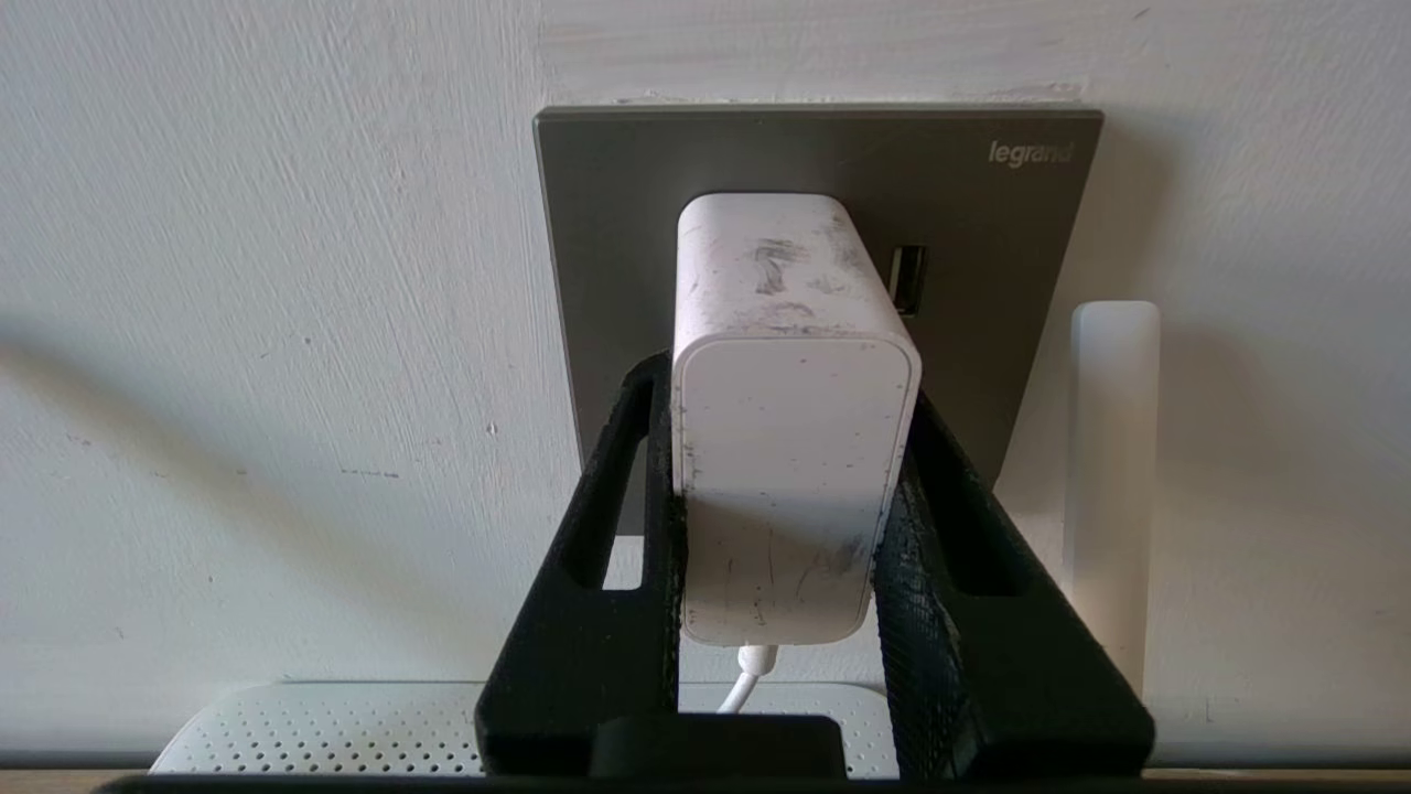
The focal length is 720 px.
> How wide is the white adapter near x=796, y=362, for grasping purposes in cm? Leave out the unit.
3
> How long is it, the white adapter near x=796, y=362 in cm? Leave out the unit.
7
> How far is the dark grey wall socket near x=952, y=180 located from the white adapter near x=796, y=362 in cm? Leave out the unit.
5
> From the camera's point of view, which is nearer: the dark grey wall socket near x=952, y=180 or the white adapter near x=796, y=362?
white adapter
